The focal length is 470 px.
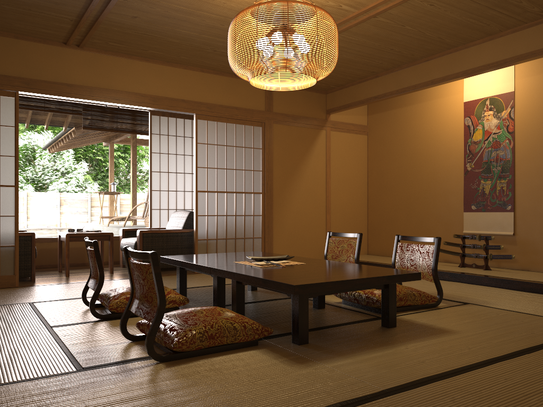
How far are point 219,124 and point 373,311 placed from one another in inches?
270

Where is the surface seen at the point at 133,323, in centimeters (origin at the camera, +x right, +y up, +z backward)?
(-92, -73, -313)

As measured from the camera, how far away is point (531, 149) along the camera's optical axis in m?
5.17

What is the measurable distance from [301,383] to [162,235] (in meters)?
4.12

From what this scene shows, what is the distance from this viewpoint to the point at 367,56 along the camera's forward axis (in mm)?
5299

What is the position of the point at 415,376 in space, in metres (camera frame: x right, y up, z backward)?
(0.65, -0.73, -2.10)

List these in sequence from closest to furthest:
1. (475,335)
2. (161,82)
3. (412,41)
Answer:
(475,335), (412,41), (161,82)

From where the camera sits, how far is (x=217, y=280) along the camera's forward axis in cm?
342

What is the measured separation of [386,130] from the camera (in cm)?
695

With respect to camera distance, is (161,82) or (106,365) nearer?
(106,365)

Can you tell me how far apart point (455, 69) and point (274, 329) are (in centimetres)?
364

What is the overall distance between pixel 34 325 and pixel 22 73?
281cm

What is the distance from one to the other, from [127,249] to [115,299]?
2.70ft

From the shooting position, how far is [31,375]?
212cm

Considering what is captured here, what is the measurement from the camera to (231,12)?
13.6 ft

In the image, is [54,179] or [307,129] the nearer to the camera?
[307,129]

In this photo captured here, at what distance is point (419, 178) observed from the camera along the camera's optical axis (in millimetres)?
6443

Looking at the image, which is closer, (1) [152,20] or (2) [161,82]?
(1) [152,20]

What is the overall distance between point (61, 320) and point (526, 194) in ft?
15.8

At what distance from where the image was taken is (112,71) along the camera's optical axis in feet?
16.9

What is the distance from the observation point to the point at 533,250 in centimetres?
515

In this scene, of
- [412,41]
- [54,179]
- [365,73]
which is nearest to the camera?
[412,41]

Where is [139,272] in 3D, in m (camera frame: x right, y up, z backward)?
(-0.68, -0.31, -2.43)
